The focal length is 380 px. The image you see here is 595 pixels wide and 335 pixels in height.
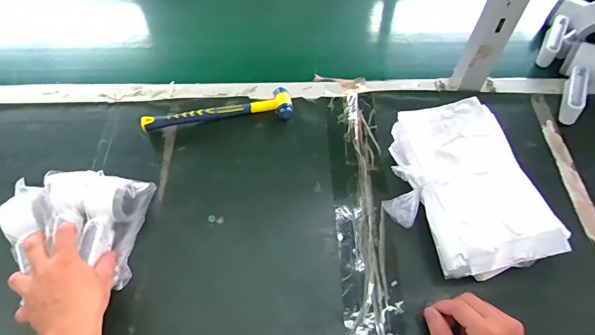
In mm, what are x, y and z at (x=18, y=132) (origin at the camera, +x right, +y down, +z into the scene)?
(-457, -57, 621)

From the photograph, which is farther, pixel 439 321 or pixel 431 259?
pixel 431 259

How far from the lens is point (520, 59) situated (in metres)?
0.726

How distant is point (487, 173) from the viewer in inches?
19.81

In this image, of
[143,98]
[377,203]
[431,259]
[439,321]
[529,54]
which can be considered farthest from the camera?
[529,54]

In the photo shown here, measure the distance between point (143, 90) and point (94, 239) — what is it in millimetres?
298

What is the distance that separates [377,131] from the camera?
61.2 centimetres

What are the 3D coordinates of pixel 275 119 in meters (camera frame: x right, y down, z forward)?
(-0.036, -0.078, 0.620)

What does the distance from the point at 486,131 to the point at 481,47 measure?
0.435 ft

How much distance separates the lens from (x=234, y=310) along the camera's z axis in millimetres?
484

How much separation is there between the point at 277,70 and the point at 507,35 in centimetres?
37.9

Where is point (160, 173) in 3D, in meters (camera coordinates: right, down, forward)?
(-0.210, 0.009, 0.583)

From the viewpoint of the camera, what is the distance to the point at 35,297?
40.8cm

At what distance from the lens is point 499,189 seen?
1.623ft

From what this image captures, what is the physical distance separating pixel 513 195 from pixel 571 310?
0.299m

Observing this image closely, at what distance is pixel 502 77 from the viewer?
2.278 feet

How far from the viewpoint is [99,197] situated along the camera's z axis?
0.509 m

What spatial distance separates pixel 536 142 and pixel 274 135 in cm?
42.1

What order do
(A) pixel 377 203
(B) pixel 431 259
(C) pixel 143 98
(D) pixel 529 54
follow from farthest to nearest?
1. (D) pixel 529 54
2. (C) pixel 143 98
3. (A) pixel 377 203
4. (B) pixel 431 259

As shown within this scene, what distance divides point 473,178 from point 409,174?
8.3 centimetres

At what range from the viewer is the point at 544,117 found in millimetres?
625

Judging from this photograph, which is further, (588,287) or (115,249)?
(588,287)

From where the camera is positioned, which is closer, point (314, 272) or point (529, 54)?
point (314, 272)
